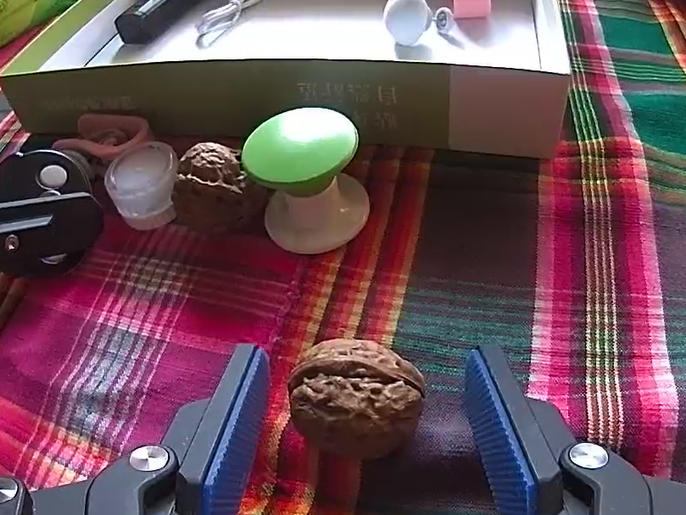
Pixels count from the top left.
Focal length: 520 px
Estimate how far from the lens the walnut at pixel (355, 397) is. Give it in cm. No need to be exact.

10 cm, roughly.

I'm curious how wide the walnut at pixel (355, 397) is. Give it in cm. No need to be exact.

Probably around 3 cm.

